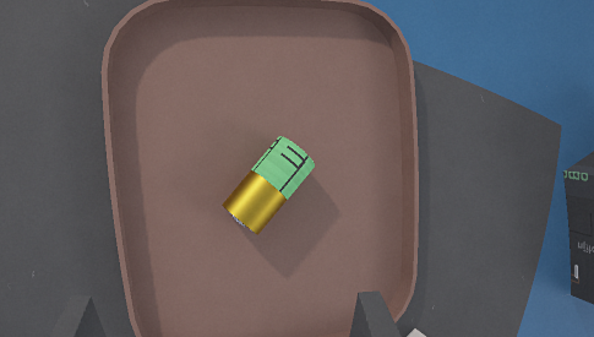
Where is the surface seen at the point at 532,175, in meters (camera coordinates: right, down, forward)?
(0.205, 0.001, 0.307)

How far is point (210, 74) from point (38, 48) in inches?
4.07

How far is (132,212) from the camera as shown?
0.208 m

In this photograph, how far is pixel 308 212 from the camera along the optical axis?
24.1cm

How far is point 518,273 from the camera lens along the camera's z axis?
31.1 centimetres

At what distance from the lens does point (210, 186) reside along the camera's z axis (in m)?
0.222

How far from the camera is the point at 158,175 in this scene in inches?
8.35

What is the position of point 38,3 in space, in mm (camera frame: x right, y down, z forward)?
(-148, -103, 186)

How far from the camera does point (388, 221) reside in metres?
0.259

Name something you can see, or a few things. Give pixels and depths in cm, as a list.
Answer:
- tray (207,132): 22.0 cm
- battery (268,184): 20.6 cm

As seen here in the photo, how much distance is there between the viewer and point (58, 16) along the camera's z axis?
7.52 inches

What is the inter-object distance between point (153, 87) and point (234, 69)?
4.7 centimetres

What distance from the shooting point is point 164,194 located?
0.214m
